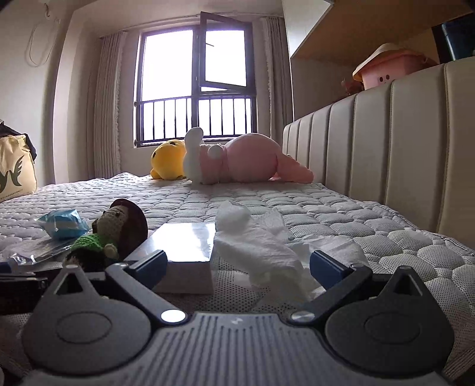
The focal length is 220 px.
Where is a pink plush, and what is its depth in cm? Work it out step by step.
Location: (251, 157)
Edges: (186, 154), (304, 166)
Size in the image = √((304 − 186)² + (166 − 154)²) = 119 px
Actual size ≈ 48.7 cm
Distance = focal length × actual size / size in the image = 220 × 48.7 / 119 = 90.0 cm
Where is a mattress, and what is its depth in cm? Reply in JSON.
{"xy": [389, 241], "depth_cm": 26.3}
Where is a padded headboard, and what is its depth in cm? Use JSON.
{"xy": [396, 144], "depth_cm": 40.8}
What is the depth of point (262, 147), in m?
0.84
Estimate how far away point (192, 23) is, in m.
1.97
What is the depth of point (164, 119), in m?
2.28
